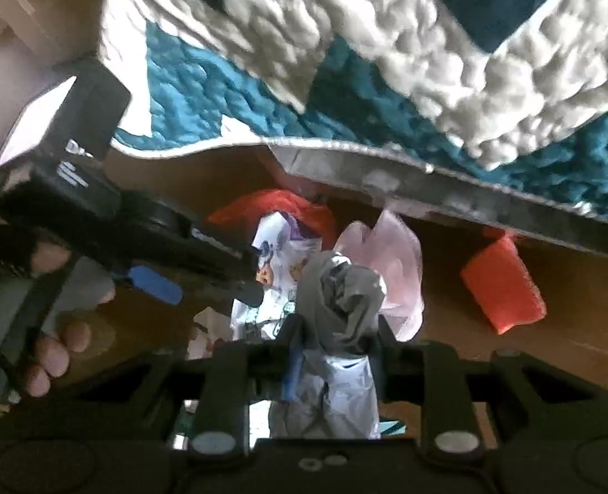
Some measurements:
depth to the spot at (65, 180) (mm):
159
depth of the spot at (554, 115) (mm):
167
camera-nearest of the spot at (96, 117) and the crumpled grey plastic bag at pixel (346, 293):
crumpled grey plastic bag at pixel (346, 293)
the spot at (561, 234) depth estimate (mm):
320
estimated 3D distance, the crumpled grey plastic bag at pixel (346, 293) to the spot at (458, 128) (mm):
136
depth of the spot at (260, 9) (mm):
188
the spot at (458, 128) distance from lens (mm):
211
